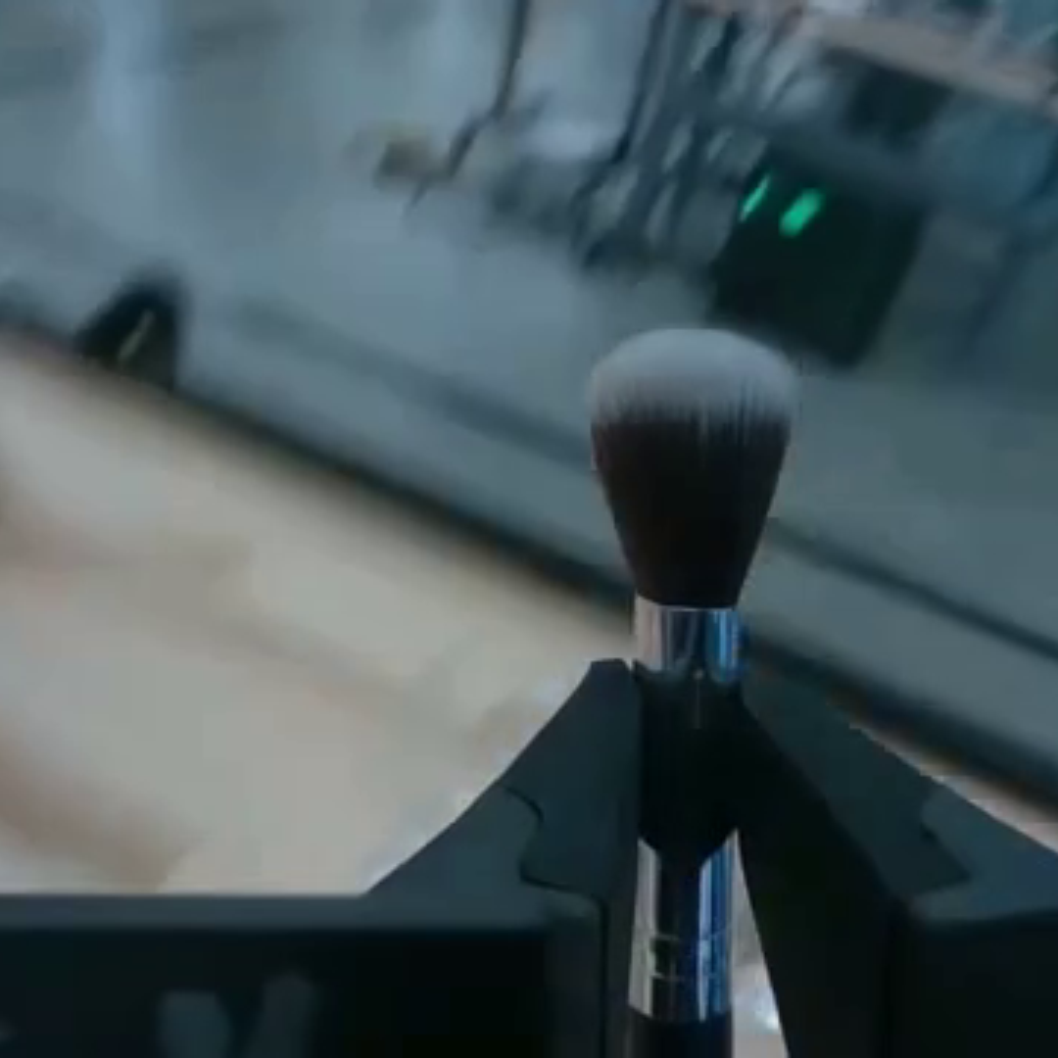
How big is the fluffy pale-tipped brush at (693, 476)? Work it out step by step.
Real size ≈ 2.9 cm
Endpoints: (693, 330), (693, 606)
Size in the image = 606 − 330 = 276 px
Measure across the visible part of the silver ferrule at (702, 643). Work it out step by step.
Real size ≈ 1.1 cm
Endpoints: (636, 635), (738, 648)
Size in the image = √((738 − 636)² + (648 − 635)²) = 103 px
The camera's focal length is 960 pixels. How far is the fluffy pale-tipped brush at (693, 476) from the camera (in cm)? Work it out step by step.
Depth = focal length × real size ÷ size in the image = 960 × 2.9 ÷ 276 = 10.1 cm
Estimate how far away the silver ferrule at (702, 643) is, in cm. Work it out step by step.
Depth = focal length × real size ÷ size in the image = 960 × 1.1 ÷ 103 = 10.3 cm
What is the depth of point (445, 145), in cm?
334.8
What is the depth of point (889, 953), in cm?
6.1
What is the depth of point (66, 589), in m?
0.394
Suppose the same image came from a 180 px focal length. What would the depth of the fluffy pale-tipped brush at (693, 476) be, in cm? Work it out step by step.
Depth = focal length × real size ÷ size in the image = 180 × 2.9 ÷ 276 = 1.9 cm
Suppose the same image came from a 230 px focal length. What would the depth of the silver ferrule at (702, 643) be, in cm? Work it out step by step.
Depth = focal length × real size ÷ size in the image = 230 × 1.1 ÷ 103 = 2.5 cm
